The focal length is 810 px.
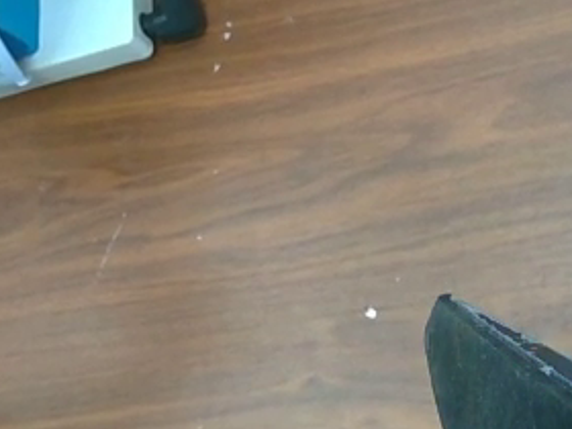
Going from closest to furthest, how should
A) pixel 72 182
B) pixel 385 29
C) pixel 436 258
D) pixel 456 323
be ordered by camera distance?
pixel 456 323, pixel 436 258, pixel 385 29, pixel 72 182

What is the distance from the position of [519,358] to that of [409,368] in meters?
0.28

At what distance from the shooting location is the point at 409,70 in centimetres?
41.2

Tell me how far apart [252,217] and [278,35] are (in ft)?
0.34

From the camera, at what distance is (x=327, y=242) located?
0.41 m

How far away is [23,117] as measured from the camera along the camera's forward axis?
0.51 meters

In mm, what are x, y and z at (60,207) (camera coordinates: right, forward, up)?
(-138, 480, 4)

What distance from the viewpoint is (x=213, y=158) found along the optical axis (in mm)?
445

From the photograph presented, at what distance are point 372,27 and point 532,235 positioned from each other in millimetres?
135

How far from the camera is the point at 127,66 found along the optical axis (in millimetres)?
481

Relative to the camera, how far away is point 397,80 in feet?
1.35

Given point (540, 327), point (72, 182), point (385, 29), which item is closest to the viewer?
point (540, 327)

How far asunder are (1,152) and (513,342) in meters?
0.45

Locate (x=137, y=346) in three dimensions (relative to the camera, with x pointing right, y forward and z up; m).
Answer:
(-0.082, 0.439, -0.073)

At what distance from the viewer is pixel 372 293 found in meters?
0.40

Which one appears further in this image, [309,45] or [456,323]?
[309,45]

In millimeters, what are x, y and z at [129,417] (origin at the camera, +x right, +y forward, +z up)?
(-86, 432, -111)

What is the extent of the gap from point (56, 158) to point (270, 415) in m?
0.21

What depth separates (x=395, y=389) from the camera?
382 millimetres

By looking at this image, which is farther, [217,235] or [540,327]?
[217,235]

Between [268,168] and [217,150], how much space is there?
1.34 inches

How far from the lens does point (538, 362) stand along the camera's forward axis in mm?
112

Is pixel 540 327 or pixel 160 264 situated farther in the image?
pixel 160 264
